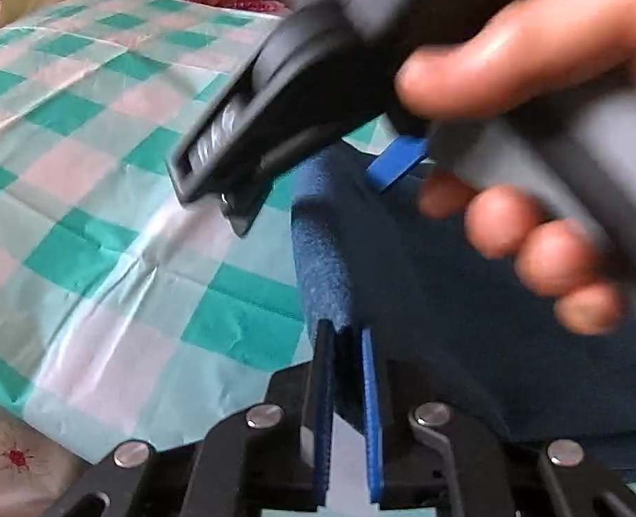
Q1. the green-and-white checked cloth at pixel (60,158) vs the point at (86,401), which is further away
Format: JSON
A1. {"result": "green-and-white checked cloth at pixel (60,158)"}

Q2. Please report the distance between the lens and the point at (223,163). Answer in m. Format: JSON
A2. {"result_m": 0.133}

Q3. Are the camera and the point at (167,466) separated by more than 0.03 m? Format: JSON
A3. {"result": true}

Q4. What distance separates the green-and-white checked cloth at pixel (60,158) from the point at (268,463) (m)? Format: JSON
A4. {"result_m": 0.287}

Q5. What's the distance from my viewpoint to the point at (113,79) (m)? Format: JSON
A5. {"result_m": 0.352}

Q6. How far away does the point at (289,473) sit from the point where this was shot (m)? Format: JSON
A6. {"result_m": 0.071}

